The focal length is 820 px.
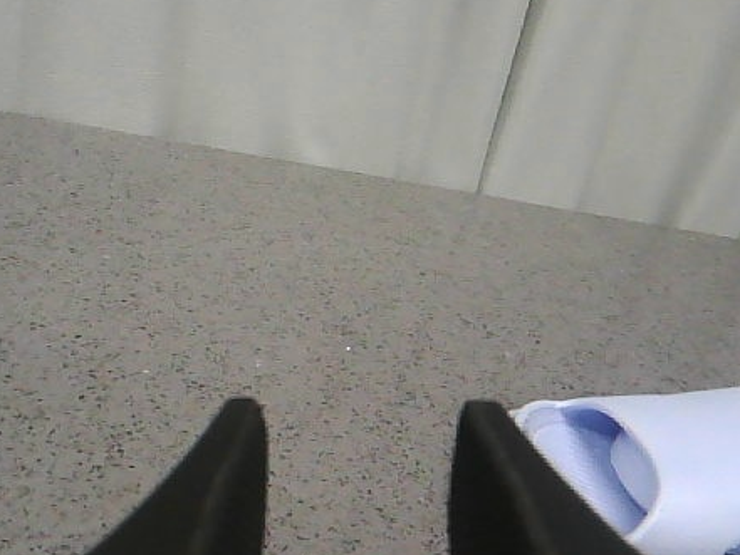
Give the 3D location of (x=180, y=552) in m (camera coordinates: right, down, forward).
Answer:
(-0.017, 0.025, 0.077)

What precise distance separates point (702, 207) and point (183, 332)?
513 mm

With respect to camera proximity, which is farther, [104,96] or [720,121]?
[720,121]

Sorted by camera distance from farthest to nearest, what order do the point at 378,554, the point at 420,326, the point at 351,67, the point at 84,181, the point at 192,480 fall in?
the point at 351,67 > the point at 84,181 > the point at 420,326 > the point at 378,554 > the point at 192,480

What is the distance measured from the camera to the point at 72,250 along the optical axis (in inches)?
16.97

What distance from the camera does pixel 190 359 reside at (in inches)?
14.84

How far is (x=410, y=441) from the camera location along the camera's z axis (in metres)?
0.366

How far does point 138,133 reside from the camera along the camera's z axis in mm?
593

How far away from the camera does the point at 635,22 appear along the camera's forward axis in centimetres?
63.4

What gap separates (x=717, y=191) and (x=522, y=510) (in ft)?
2.311

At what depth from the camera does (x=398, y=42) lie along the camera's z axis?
1.964 ft

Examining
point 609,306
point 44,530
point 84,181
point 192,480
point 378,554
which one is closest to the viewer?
point 192,480

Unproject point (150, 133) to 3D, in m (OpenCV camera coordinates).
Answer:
(-0.160, -0.105, 0.596)

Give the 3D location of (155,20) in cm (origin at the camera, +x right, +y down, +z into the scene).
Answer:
(-14.7, -17.6, 55.9)

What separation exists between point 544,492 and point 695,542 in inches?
9.74

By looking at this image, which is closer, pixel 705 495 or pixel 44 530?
pixel 44 530

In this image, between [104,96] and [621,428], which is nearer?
[621,428]

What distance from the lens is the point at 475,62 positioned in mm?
621

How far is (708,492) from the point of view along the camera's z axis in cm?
30.8

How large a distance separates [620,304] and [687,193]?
224mm

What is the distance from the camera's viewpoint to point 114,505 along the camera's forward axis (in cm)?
29.4

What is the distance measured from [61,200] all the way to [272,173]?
0.537ft

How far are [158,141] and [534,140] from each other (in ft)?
0.964
